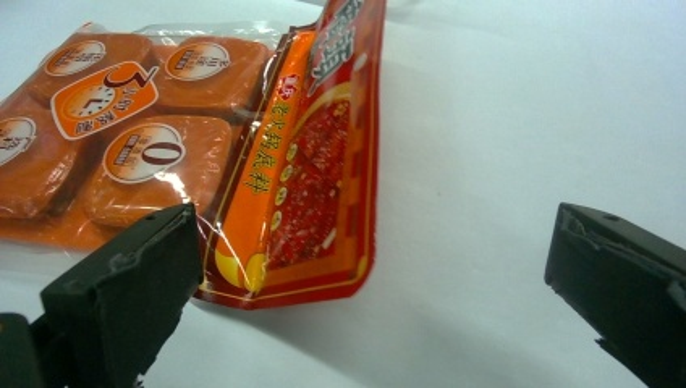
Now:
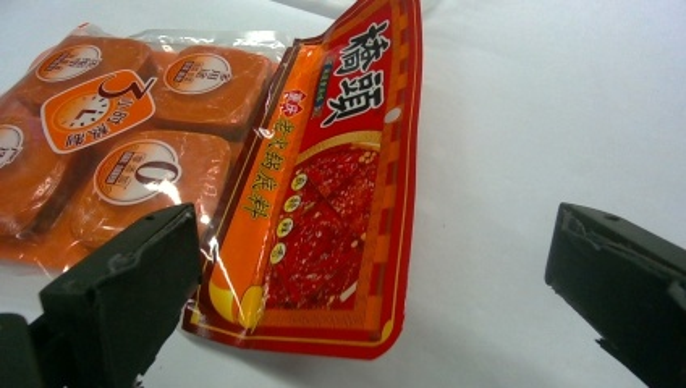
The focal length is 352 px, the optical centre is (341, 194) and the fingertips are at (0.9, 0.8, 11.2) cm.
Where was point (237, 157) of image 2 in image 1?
[237, 138]
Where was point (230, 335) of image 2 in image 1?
[236, 298]
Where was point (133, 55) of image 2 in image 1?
[136, 48]
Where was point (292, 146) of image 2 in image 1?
[288, 125]
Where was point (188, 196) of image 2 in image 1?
[193, 174]
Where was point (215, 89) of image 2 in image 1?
[215, 75]
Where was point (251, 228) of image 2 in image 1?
[253, 202]
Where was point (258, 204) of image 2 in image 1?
[259, 180]
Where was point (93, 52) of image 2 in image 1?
[97, 47]
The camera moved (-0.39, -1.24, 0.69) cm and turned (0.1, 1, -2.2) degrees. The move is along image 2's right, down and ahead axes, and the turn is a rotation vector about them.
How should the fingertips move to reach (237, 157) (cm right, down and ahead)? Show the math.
Same point in image 1: (237, 138)
Lens distortion: small
With the camera's turn undone = (237, 138) rotated by (-0.1, -1, 2.2) degrees = (233, 134)
Parallax in y = 134 - 157 = -23 px
Pixels from centre = 134 - 194 = -60 px
Depth = (focal length * move down - pixels from centre * move ahead) / parallax = (352 * (-1.24) - (-60) * 0.69) / (-23) = (-436.48 - (-41.4)) / (-23) = -395.08 / (-23) = 17.2 cm
Right of the camera = (x - centre x) * depth / focal length = (237 - 341) * 17.2 / 352 = -5.1 cm
Down from the camera = (y - centre y) * depth / focal length = (157 - 194) * 17.2 / 352 = -1.8 cm
Offset = (right, down, depth) - fingertips = (-5.1, -1.8, 17.2) - (0.9, 0.8, 11.2) = (-6.0, -2.6, 6.0) cm
If I closed now, would that point be between the fingertips? no
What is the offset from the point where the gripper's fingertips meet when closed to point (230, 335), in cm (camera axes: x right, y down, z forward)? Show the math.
Same point in image 1: (236, 298)
Lens distortion: small
With the camera's turn undone = (236, 298) rotated by (-0.1, -1, 2.2) degrees = (225, 295)
Parallax in y = 295 - 335 = -40 px
Pixels from centre = 295 - 194 = 101 px
Depth = (focal length * move down - pixels from centre * move ahead) / parallax = (352 * (-1.24) - 101 * 0.69) / (-40) = (-436.48 - 69.69) / (-40) = -506.17 / (-40) = 12.7 cm
Right of the camera = (x - centre x) * depth / focal length = (230 - 341) * 12.7 / 352 = -4.0 cm
Down from the camera = (y - centre y) * depth / focal length = (335 - 194) * 12.7 / 352 = 5.1 cm
Offset = (right, down, depth) - fingertips = (-4.0, 5.1, 12.7) - (0.9, 0.8, 11.2) = (-4.9, 4.3, 1.5) cm
If I closed now, would that point be between the fingertips? no
